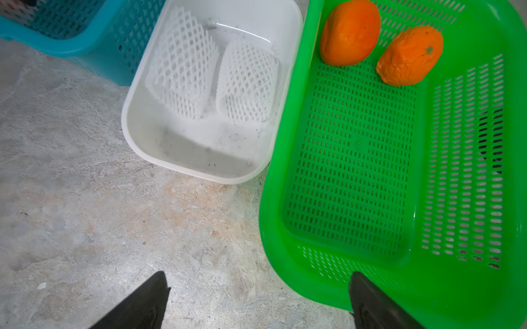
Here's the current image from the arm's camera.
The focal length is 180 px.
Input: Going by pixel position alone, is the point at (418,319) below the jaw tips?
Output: yes
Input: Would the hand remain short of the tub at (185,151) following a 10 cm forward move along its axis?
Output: yes
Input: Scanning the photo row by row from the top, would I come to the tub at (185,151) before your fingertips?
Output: yes
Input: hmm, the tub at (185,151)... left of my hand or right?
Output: left
